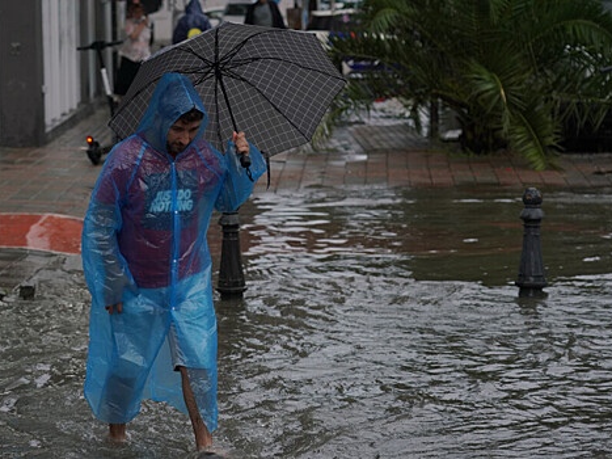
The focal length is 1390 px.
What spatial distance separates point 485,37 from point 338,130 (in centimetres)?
449

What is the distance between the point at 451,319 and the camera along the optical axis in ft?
28.7

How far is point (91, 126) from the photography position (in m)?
20.9

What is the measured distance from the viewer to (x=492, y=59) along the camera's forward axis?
1617cm

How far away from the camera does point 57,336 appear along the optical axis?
27.2 ft

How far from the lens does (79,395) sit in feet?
22.9

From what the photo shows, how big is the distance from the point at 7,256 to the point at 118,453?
5.02m

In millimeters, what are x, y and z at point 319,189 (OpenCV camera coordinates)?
(136, -417, 14558)

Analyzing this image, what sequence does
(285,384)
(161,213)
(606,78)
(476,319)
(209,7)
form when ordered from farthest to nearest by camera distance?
(209,7) → (606,78) → (476,319) → (285,384) → (161,213)

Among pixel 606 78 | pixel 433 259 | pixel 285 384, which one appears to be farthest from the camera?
pixel 606 78

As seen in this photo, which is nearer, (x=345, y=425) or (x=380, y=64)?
(x=345, y=425)

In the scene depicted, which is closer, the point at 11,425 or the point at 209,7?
the point at 11,425

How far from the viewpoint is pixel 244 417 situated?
6.62 m

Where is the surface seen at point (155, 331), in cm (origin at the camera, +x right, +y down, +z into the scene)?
(-64, 43, 588)

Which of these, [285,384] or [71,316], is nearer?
[285,384]

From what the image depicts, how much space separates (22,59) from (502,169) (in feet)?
20.6

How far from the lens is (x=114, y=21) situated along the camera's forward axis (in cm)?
2696

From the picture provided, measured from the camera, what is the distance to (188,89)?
18.9ft

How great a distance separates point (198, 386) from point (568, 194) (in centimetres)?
899

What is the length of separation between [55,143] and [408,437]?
12867 mm

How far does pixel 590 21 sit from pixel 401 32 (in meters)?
2.29

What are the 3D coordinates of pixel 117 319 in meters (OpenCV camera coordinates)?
(-0.80, 0.38, 5.87)

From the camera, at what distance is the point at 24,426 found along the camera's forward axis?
6.43 meters
